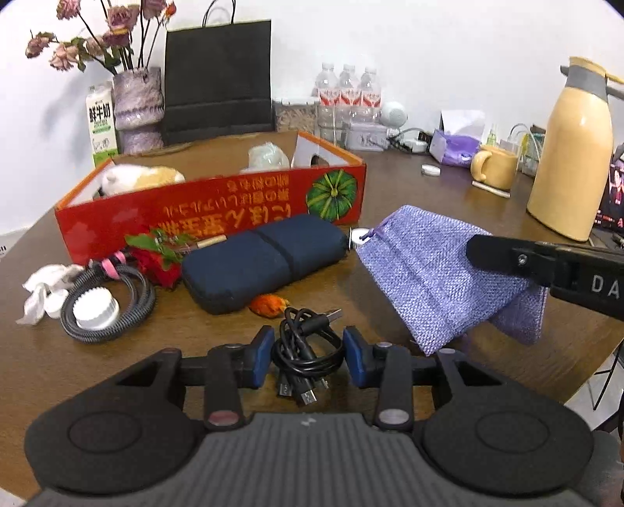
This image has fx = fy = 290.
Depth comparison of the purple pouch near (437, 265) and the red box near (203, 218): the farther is the red box.
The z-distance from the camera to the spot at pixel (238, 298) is 19.6 centimeters.
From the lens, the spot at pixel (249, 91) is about 58.0 centimeters away.
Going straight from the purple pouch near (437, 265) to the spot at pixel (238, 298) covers 13.2 centimeters.
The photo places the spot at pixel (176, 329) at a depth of 19.2 centimeters.
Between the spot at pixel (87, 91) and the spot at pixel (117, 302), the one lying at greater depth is the spot at pixel (87, 91).
